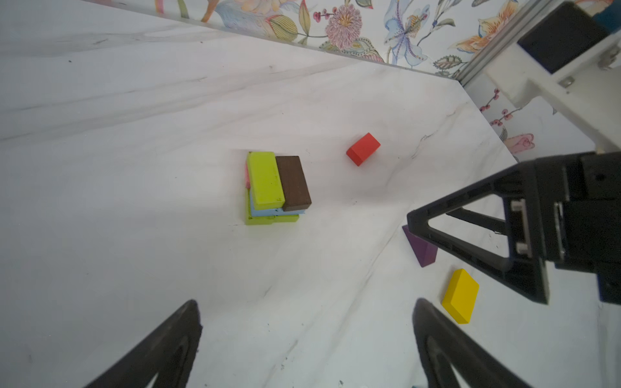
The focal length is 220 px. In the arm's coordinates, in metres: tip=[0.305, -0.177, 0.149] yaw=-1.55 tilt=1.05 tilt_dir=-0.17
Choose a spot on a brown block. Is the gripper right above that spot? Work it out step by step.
Brown block: at (289, 166)
Spot straight below the gripper: (256, 324)
Gap right in the image ≈ 0.014 m
Gap up in the image ≈ 0.146 m
Image right, in the arm's axes = (cos(yaw), sin(yaw)) = (cos(-1.55), sin(-1.55)) = (0.021, -1.000)
Image up, in the arm's axes = (-sin(yaw), cos(yaw)) = (1.000, 0.021)
Move = gap right * image right + gap up * image up = 0.014 * (0.021, -1.000) + 0.146 * (1.000, 0.021) = (0.146, -0.011) m
New position = tip + move = (0.305, -0.177) + (0.146, -0.011) = (0.451, -0.188) m
Length of the move = sqrt(0.146^2 + (-0.011)^2) = 0.146 m
Lined up (within 0.02 m)? 0.146 >= 0.02, so no
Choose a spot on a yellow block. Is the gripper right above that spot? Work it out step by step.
Yellow block: at (460, 296)
Spot straight below the gripper: (256, 324)
Gap right in the image ≈ 0.258 m
Gap up in the image ≈ 0.030 m
Image right, in the arm's axes = (cos(yaw), sin(yaw)) = (cos(-1.55), sin(-1.55)) = (0.021, -1.000)
Image up, in the arm's axes = (-sin(yaw), cos(yaw)) = (1.000, 0.021)
Move = gap right * image right + gap up * image up = 0.258 * (0.021, -1.000) + 0.030 * (1.000, 0.021) = (0.035, -0.257) m
New position = tip + move = (0.305, -0.177) + (0.035, -0.257) = (0.340, -0.434) m
Length of the move = sqrt(0.035^2 + (-0.257)^2) = 0.259 m
Lined up (within 0.02 m)? 0.259 >= 0.02, so no
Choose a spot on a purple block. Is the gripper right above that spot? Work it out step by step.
Purple block: at (425, 251)
Spot straight below the gripper: (256, 324)
Gap right in the image ≈ 0.216 m
Gap up in the image ≈ 0.081 m
Image right, in the arm's axes = (cos(yaw), sin(yaw)) = (cos(-1.55), sin(-1.55)) = (0.021, -1.000)
Image up, in the arm's axes = (-sin(yaw), cos(yaw)) = (1.000, 0.021)
Move = gap right * image right + gap up * image up = 0.216 * (0.021, -1.000) + 0.081 * (1.000, 0.021) = (0.086, -0.214) m
New position = tip + move = (0.305, -0.177) + (0.086, -0.214) = (0.391, -0.391) m
Length of the move = sqrt(0.086^2 + (-0.214)^2) = 0.231 m
Lined up (within 0.02 m)? 0.231 >= 0.02, so no
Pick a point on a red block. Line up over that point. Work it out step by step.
Red block: at (367, 144)
Spot straight below the gripper: (256, 324)
Gap right in the image ≈ 0.152 m
Gap up in the image ≈ 0.242 m
Image right, in the arm's axes = (cos(yaw), sin(yaw)) = (cos(-1.55), sin(-1.55)) = (0.021, -1.000)
Image up, in the arm's axes = (-sin(yaw), cos(yaw)) = (1.000, 0.021)
Move = gap right * image right + gap up * image up = 0.152 * (0.021, -1.000) + 0.242 * (1.000, 0.021) = (0.245, -0.147) m
New position = tip + move = (0.305, -0.177) + (0.245, -0.147) = (0.550, -0.324) m
Length of the move = sqrt(0.245^2 + (-0.147)^2) = 0.286 m
Lined up already (within 0.02 m)? 0.286 >= 0.02, so no
